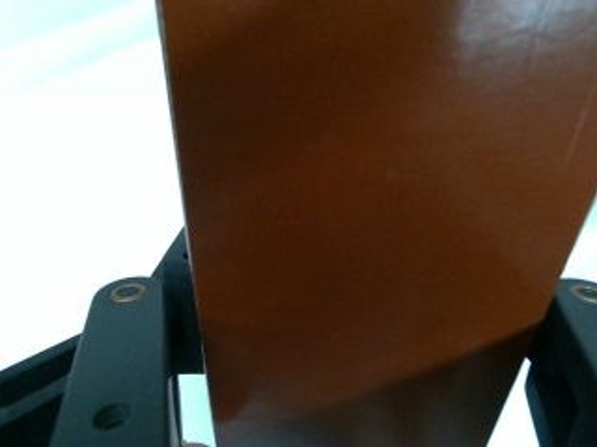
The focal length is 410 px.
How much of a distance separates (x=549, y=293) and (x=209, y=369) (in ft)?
0.19

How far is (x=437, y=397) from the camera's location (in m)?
0.08

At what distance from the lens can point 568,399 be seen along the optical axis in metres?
0.07

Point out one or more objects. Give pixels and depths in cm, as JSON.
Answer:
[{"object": "box", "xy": [398, 203], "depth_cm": 5.6}]

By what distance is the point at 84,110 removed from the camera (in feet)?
0.57

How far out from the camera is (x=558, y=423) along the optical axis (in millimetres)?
65

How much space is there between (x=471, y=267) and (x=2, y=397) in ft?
0.25

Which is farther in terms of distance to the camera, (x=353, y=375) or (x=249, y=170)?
(x=353, y=375)

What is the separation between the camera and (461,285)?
0.06m

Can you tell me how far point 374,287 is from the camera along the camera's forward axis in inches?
2.50

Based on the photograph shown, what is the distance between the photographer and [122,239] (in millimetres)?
156

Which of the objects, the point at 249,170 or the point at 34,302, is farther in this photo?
the point at 34,302

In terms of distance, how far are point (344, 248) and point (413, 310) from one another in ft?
0.06

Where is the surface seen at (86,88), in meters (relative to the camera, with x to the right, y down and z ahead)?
(-0.092, -0.059, 0.178)

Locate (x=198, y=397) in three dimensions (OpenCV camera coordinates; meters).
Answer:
(-0.033, 0.058, 0.135)

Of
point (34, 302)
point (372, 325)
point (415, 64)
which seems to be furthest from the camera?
point (34, 302)

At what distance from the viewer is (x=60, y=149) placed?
16.7 cm
